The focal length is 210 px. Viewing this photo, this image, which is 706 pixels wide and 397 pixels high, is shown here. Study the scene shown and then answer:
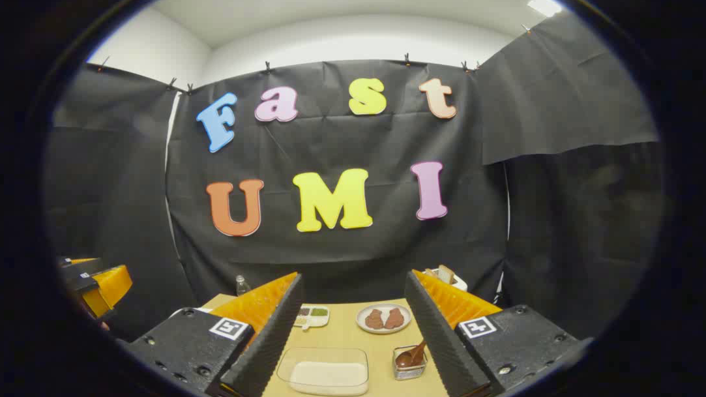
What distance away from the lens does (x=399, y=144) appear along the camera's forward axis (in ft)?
3.229

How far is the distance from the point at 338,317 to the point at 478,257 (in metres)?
0.792

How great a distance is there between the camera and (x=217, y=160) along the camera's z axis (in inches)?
34.81

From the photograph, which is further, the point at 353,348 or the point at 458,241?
the point at 458,241

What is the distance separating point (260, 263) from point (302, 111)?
88.6 centimetres

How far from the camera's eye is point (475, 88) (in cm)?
98.5

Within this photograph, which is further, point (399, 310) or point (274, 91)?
point (274, 91)

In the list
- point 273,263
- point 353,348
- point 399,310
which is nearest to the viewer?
point 353,348

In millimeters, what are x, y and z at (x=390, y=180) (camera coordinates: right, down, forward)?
(178, -98, 983)

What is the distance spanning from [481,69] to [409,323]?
158.0 centimetres

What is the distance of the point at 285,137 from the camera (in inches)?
37.42

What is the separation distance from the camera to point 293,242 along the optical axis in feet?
3.073

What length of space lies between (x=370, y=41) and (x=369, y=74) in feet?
1.584

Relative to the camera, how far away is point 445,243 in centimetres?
96.0

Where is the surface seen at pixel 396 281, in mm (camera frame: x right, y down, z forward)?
(218, 470, 953)

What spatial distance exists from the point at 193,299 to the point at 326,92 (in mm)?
1552

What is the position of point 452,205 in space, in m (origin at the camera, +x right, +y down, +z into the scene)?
(0.500, 0.039, 0.971)

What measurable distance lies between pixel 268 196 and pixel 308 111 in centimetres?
52.5

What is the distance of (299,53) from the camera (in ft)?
3.408

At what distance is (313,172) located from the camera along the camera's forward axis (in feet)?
3.172

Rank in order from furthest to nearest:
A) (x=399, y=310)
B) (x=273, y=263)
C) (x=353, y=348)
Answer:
(x=273, y=263) > (x=399, y=310) > (x=353, y=348)

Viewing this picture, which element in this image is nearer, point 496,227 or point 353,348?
point 353,348

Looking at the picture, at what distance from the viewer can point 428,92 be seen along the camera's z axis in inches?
38.98
